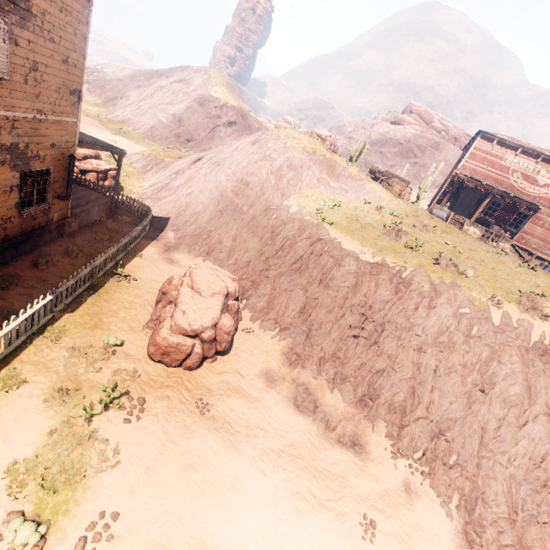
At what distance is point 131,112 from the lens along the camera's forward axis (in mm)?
43438

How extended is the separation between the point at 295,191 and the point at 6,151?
13400 millimetres

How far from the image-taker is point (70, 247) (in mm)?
11367

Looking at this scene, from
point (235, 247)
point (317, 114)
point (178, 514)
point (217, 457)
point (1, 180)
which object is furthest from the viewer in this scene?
point (317, 114)

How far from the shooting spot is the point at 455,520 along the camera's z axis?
8055 millimetres

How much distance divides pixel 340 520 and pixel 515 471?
241 inches

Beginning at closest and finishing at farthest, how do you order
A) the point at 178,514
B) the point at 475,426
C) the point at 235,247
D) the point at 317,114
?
the point at 178,514
the point at 475,426
the point at 235,247
the point at 317,114

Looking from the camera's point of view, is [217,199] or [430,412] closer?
[430,412]

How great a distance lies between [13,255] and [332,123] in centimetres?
7651

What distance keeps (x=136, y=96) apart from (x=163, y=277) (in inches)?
2232

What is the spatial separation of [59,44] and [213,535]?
542 inches

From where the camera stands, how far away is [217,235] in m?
16.2

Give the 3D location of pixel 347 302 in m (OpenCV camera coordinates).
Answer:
(3.13, 1.20, 11.85)

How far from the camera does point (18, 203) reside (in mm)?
9102

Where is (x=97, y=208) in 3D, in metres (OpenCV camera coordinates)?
(-9.19, -3.45, 14.23)

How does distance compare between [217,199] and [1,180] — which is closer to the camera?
[1,180]

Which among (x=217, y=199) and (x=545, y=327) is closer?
(x=545, y=327)

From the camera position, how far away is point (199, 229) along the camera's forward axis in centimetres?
1677

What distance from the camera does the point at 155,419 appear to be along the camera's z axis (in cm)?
719

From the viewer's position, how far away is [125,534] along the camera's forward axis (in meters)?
5.17

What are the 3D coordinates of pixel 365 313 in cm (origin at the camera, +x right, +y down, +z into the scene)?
(377, 159, 1145)

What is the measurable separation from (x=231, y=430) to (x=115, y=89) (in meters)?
71.7

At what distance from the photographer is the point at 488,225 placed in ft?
72.5
